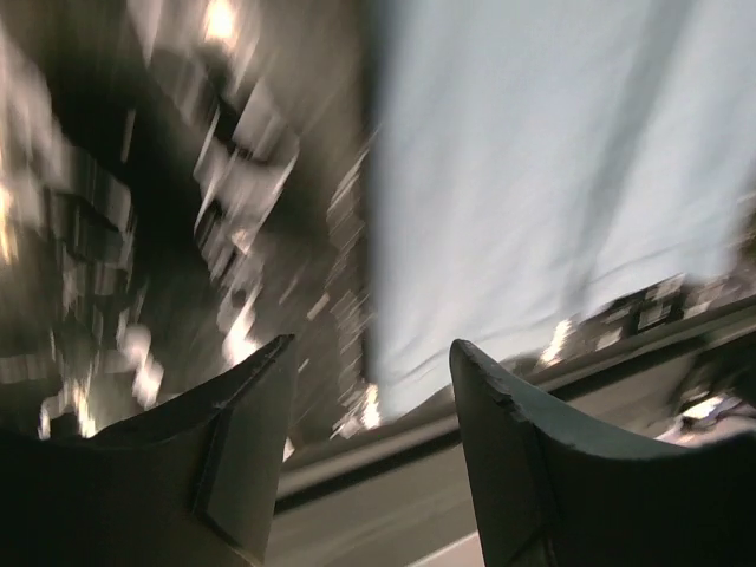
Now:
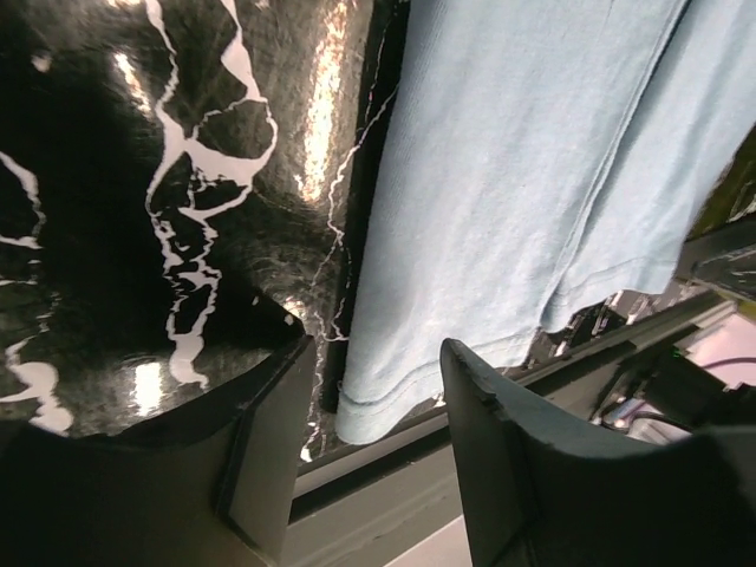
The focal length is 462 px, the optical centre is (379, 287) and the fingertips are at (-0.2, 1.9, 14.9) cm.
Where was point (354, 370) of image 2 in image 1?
[379, 349]
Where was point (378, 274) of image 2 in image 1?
[385, 266]
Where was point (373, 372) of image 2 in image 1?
[394, 350]
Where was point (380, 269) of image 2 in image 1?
[387, 261]
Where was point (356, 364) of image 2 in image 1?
[379, 344]
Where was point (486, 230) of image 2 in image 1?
[493, 223]
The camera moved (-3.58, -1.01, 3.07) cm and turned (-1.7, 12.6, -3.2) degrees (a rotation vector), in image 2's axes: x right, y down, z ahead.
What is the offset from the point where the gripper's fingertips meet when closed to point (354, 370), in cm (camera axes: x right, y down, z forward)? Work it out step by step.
In image 1: (379, 349)
Lens distortion: small
Without the rotation = (379, 349) rotated by (1.7, -12.6, 3.2) degrees = (273, 333)
Shift in x = 273 - 354 = -81 px
Pixels from centre = 273 - 379 = -106 px
Depth = (focal length · move right - pixels from centre · move ahead) / shift = (462 · (-3.58) - (-106) · 3.07) / (-81) = (-1653.96 - (-325.42)) / (-81) = -1328.54 / (-81) = 16.4 cm
Right of the camera = (x - centre x) · depth / focal length = (354 - 379) · 16.4 / 462 = -0.9 cm
Down from the camera = (y - centre y) · depth / focal length = (370 - 287) · 16.4 / 462 = 2.9 cm
From the fingertips = (right, down, depth) - fingertips = (-0.9, 2.9, 16.4) - (-0.2, 1.9, 14.9) = (-0.7, 1.0, 1.5) cm
Would the fingertips close on that exact spot? maybe
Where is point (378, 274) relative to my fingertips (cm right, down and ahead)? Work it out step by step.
In image 1: (385, 266)
Lens distortion: small
Without the rotation = (385, 266) rotated by (1.7, -12.6, 3.2) degrees = (284, 249)
Shift in x = 284 - 378 = -94 px
Pixels from centre = 284 - 379 = -95 px
Depth = (focal length · move right - pixels from centre · move ahead) / shift = (462 · (-3.58) - (-95) · 3.07) / (-94) = (-1653.96 - (-291.65)) / (-94) = -1362.31 / (-94) = 14.5 cm
Right of the camera = (x - centre x) · depth / focal length = (378 - 379) · 14.5 / 462 = 0.0 cm
Down from the camera = (y - centre y) · depth / focal length = (274 - 287) · 14.5 / 462 = -0.4 cm
From the fingertips = (right, down, depth) - fingertips = (0.0, -0.4, 14.5) - (-0.2, 1.9, 14.9) = (0.2, -2.3, -0.4) cm
Would the fingertips close on that exact spot? no
